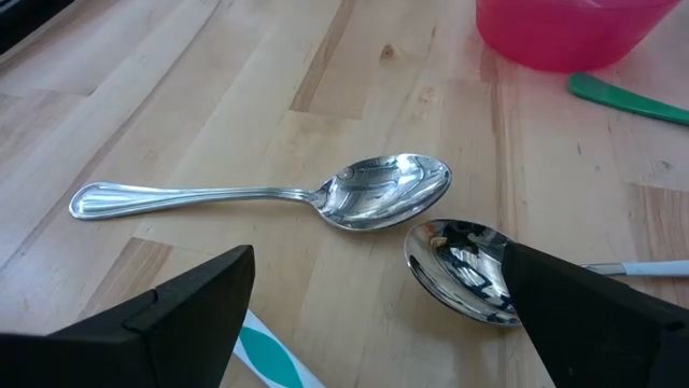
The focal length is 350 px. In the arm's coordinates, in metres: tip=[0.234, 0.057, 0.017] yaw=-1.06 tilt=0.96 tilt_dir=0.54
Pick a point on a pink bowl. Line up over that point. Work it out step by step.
Pink bowl: pixel (558, 36)
Where the gripper would land: (376, 300)
Error right in the picture: about 0.110 m
Error up in the picture: about 0.140 m
Picture right, in the arm's axes = (cos(yaw), sin(yaw)) = (cos(-1.06), sin(-1.06)) = (0.489, -0.872)
Picture up, in the arm's axes = (-sin(yaw), cos(yaw)) = (0.872, 0.489)
Move = error right * picture right + error up * picture up = 0.110 * (0.489, -0.872) + 0.140 * (0.872, 0.489) = (0.176, -0.027) m
Goal = tip + move = (0.234, 0.057) + (0.176, -0.027) = (0.410, 0.030) m
Distance to move = sqrt(0.176^2 + (-0.027)^2) = 0.178 m
Lined up to begin with (within 0.02 m)? 0.178 >= 0.02, so no
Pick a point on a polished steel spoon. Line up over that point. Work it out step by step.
Polished steel spoon: pixel (389, 186)
Where the gripper would land: (376, 300)
Error right in the picture: about 0.007 m
Error up in the picture: about 0.044 m
Picture right, in the arm's axes = (cos(yaw), sin(yaw)) = (cos(-1.06), sin(-1.06)) = (0.489, -0.872)
Picture up, in the arm's axes = (-sin(yaw), cos(yaw)) = (0.872, 0.489)
Move = error right * picture right + error up * picture up = 0.007 * (0.489, -0.872) + 0.044 * (0.872, 0.489) = (0.042, 0.015) m
Goal = tip + move = (0.234, 0.057) + (0.042, 0.015) = (0.276, 0.072) m
Distance to move = sqrt(0.042^2 + 0.015^2) = 0.045 m
Lined up to begin with (within 0.02 m)? 0.045 >= 0.02, so no
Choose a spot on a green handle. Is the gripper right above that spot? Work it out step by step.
Green handle: pixel (589, 87)
Where the gripper would land: (376, 300)
Error right in the picture: about 0.133 m
Error up in the picture: about 0.124 m
Picture right, in the arm's axes = (cos(yaw), sin(yaw)) = (cos(-1.06), sin(-1.06)) = (0.489, -0.872)
Picture up, in the arm's axes = (-sin(yaw), cos(yaw)) = (0.872, 0.489)
Move = error right * picture right + error up * picture up = 0.133 * (0.489, -0.872) + 0.124 * (0.872, 0.489) = (0.173, -0.055) m
Goal = tip + move = (0.234, 0.057) + (0.173, -0.055) = (0.407, 0.002) m
Distance to move = sqrt(0.173^2 + (-0.055)^2) = 0.182 m
Lined up (within 0.02 m)? 0.182 >= 0.02, so no
